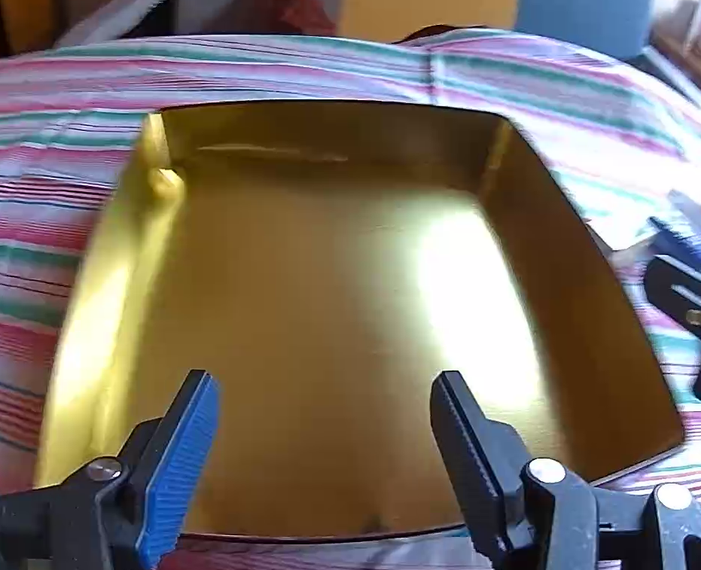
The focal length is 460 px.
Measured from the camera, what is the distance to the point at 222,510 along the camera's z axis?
0.598 feet

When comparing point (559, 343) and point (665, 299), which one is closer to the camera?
point (665, 299)

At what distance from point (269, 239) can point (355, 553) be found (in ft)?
0.630

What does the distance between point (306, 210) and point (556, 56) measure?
1.409 feet

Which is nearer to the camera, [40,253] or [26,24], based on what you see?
[40,253]

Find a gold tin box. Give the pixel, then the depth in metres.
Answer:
(333, 303), 0.264 metres

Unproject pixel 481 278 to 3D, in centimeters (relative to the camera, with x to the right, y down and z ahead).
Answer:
(8.4, -0.3, 28.8)

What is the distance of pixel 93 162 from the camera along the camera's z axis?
1.071 feet

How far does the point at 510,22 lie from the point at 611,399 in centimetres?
92.3

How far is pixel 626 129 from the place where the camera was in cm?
46.7

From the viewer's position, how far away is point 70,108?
377 millimetres

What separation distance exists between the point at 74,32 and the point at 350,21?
0.569 m

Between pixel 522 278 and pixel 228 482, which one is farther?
pixel 522 278

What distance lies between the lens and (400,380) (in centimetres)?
23.6

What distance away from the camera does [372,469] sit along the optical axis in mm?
203

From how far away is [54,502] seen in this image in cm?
6.1

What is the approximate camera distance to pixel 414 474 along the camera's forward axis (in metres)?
0.204

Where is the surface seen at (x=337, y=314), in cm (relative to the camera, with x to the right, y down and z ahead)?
(-0.7, 1.6, 25.9)
